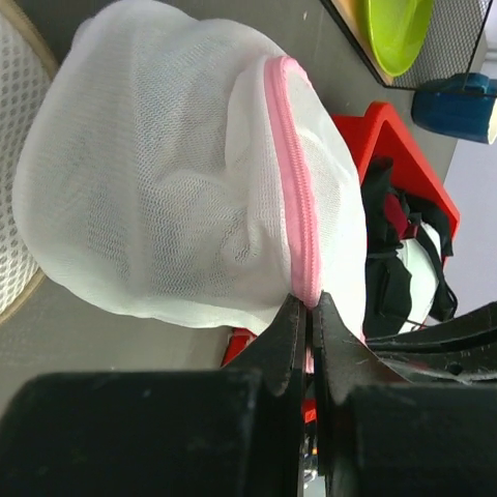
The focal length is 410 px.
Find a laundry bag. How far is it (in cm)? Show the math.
Location: (185, 194)
Opposite edges: (28, 137), (360, 199)
Apparent span = √((360 − 28)² + (199 − 137)²) = 338 px
Real span ≈ 12.1 cm
Distance from the camera = focal length × real span / apparent span = 410 × 12.1 / 338 = 14.7 cm
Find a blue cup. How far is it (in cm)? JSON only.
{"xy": [462, 116], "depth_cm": 53.3}
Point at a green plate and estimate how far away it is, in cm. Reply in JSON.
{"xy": [398, 23], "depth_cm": 43.0}
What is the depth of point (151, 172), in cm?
13.7
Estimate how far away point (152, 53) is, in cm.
13.9
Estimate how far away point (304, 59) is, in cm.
34.8
